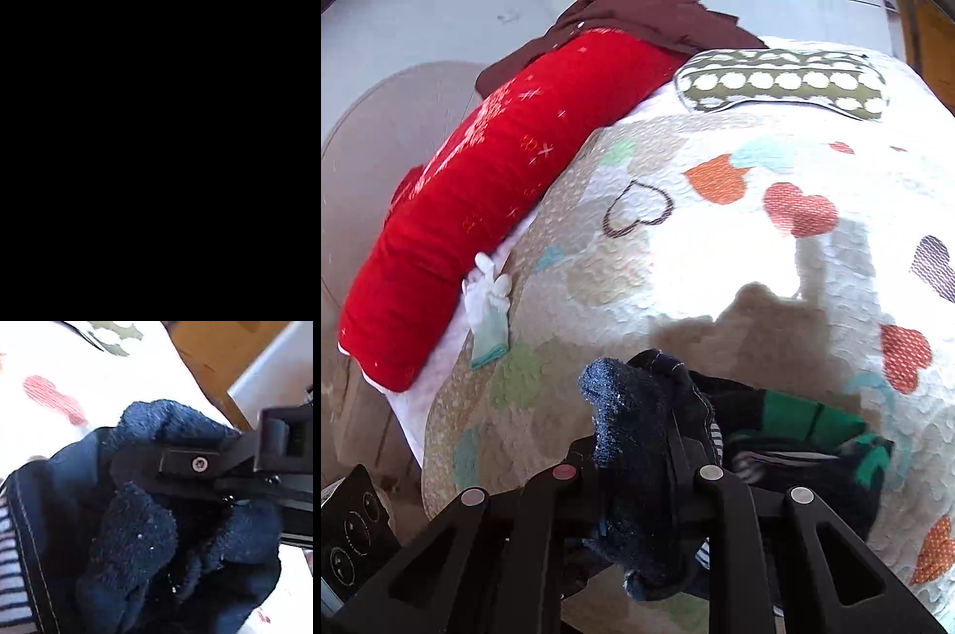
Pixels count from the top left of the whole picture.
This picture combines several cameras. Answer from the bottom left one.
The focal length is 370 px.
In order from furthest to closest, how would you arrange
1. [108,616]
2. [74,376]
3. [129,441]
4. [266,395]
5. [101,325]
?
[266,395], [101,325], [74,376], [129,441], [108,616]

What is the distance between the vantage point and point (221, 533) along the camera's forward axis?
0.424 ft

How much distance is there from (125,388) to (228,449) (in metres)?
0.468

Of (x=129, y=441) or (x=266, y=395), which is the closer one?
(x=129, y=441)

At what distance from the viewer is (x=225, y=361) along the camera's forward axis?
121.82 inches

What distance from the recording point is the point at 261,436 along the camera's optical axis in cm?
9.0

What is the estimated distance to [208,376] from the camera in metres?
3.157

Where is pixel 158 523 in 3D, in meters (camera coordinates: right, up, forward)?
(0.001, -0.015, 0.117)

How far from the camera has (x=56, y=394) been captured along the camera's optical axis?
407 mm

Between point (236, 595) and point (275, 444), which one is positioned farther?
point (236, 595)

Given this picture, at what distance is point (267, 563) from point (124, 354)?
0.599 m

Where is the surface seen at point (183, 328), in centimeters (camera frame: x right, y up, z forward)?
(23.6, 118.5, 273.2)

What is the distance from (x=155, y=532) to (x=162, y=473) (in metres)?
0.021

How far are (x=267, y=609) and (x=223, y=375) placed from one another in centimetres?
306.2

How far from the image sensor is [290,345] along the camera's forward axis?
290.7cm

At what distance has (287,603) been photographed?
0.409m

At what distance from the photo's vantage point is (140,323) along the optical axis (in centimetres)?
63.7
